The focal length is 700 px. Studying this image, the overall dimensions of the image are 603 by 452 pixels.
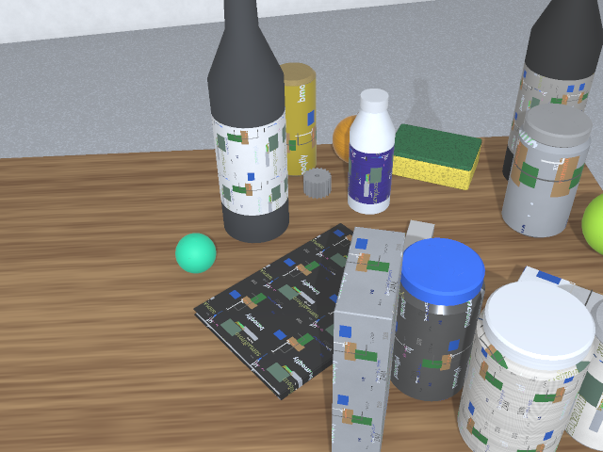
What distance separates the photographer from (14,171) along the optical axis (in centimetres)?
89.4

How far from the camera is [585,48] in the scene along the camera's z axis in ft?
2.372

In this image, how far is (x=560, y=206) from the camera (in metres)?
0.744

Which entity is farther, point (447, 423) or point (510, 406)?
point (447, 423)

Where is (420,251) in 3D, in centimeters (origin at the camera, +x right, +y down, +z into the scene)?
(9.6, 2.1, 56.1)

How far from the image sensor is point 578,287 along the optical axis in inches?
26.65

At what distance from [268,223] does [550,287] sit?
0.334 metres

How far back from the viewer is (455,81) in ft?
9.471

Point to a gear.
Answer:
[317, 183]

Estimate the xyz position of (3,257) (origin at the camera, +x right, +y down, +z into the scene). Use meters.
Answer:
(-0.329, 0.035, 0.767)

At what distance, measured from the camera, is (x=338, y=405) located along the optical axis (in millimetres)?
503

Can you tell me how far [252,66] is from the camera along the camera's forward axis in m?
0.653

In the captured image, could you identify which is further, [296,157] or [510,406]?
[296,157]

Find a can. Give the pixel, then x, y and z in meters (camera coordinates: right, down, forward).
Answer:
[300,117], at (-0.002, -0.128, 0.816)

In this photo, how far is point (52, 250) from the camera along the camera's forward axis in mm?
775

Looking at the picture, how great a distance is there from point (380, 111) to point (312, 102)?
106mm

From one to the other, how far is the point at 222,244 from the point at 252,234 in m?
0.036

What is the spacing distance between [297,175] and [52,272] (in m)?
0.311

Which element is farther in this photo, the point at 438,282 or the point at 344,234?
the point at 344,234
